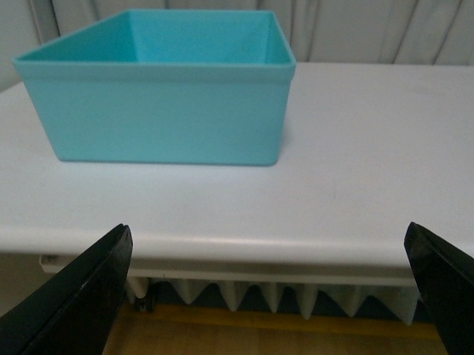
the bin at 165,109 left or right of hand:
left
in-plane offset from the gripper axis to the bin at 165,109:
7.2 cm left, 5.4 cm down
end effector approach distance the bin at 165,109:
22.4 cm
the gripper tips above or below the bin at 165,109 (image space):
below
